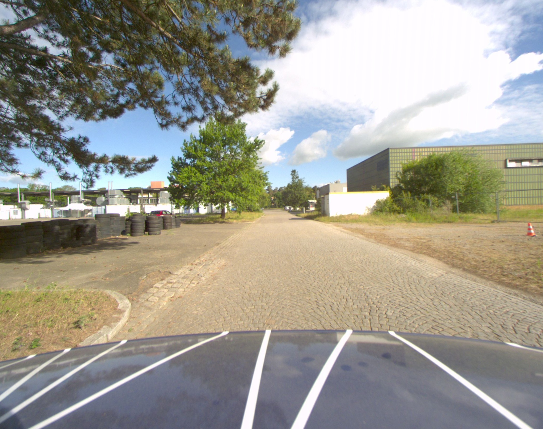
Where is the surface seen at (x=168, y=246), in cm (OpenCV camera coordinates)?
(-449, 137, 1048)

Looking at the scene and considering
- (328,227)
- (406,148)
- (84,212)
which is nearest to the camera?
(328,227)

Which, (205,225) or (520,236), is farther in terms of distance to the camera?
(205,225)

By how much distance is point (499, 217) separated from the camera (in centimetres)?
1765

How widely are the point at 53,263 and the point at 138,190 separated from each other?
64390 millimetres

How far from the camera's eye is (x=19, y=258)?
8037 millimetres

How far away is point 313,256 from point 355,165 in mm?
52406

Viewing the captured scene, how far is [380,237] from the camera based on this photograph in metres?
11.2

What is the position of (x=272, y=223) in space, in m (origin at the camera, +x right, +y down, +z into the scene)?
(0.07, 0.85, 22.41)

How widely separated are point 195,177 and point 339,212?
14.7 m

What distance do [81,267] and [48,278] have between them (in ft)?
3.39

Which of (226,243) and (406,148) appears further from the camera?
(406,148)

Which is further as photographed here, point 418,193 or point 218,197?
point 418,193

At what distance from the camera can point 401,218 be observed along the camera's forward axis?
66.5ft

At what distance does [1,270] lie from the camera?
6.86 meters

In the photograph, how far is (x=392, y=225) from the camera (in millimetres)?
15686

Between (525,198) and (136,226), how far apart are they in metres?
53.8

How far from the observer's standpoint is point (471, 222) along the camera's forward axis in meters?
15.7

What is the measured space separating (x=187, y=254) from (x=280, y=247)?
351cm

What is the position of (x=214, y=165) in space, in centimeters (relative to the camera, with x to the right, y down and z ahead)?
(-554, -480, 2324)

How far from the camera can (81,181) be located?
22.9 ft

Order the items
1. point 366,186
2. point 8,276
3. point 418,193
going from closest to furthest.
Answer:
1. point 8,276
2. point 418,193
3. point 366,186

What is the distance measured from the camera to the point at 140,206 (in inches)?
2404
